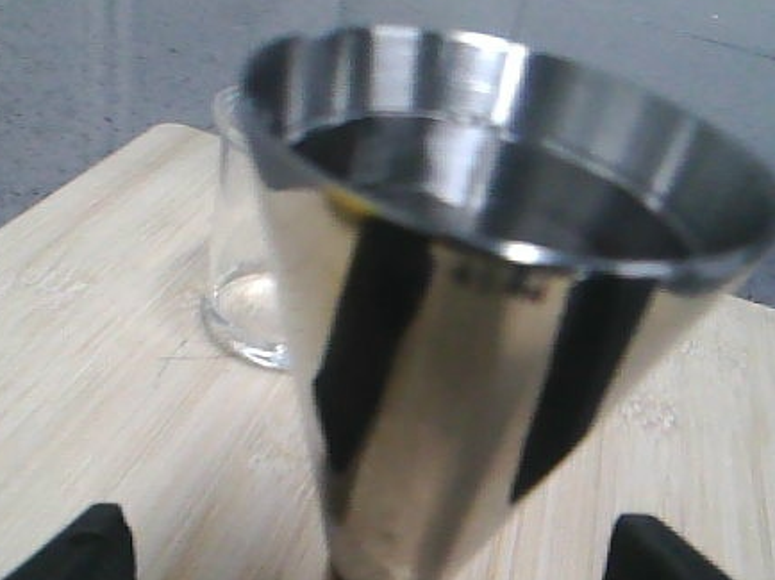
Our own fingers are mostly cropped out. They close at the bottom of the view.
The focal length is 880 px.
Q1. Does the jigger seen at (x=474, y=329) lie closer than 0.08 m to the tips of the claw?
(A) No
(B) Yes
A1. B

